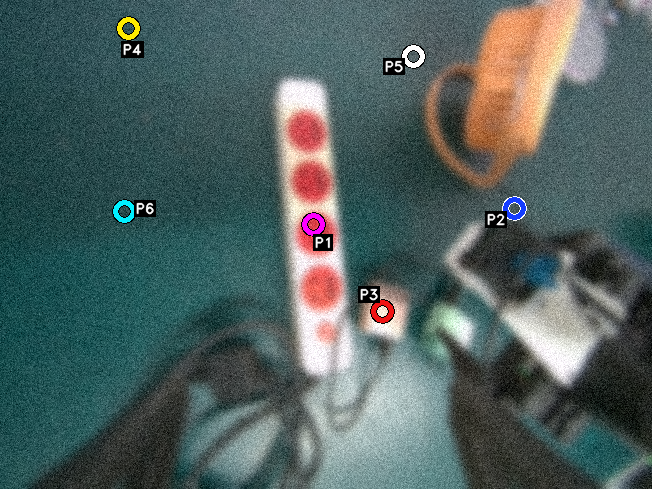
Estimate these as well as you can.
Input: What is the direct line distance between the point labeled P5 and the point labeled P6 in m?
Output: about 0.348 metres
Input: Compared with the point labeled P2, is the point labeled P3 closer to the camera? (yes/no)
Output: yes
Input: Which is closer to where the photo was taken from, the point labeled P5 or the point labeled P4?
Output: the point labeled P4
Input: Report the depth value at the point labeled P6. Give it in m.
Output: about 0.219 metres
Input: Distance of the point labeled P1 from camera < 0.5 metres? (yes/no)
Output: yes
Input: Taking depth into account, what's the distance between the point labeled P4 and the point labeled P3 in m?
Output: about 0.329 metres
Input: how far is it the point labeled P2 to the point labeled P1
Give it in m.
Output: about 0.280 metres
